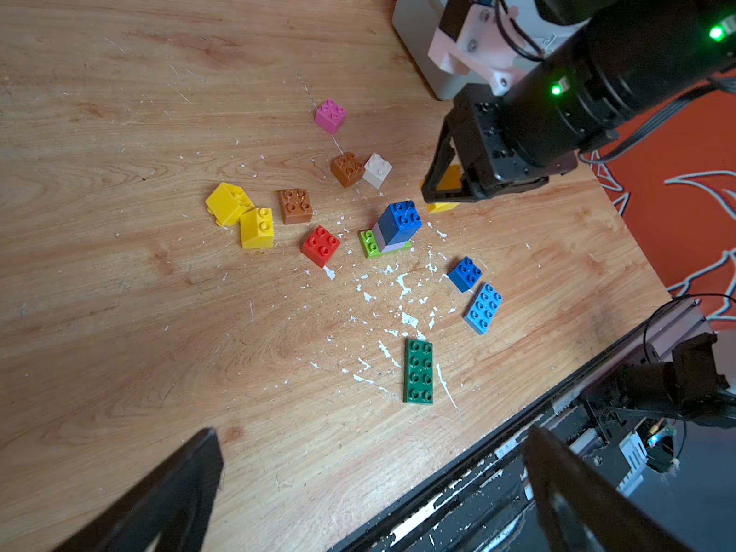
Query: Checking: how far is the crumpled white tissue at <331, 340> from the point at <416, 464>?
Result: No crumpled white tissue in view, so I can't say.
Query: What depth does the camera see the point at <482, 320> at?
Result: Depth: 15.7 inches.
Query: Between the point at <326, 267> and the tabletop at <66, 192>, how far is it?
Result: It's about 10.2 inches.
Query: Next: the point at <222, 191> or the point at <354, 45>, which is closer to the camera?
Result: The point at <222, 191> sits closer.
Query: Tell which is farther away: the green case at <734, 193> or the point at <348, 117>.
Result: I can't find the green case in this picture.
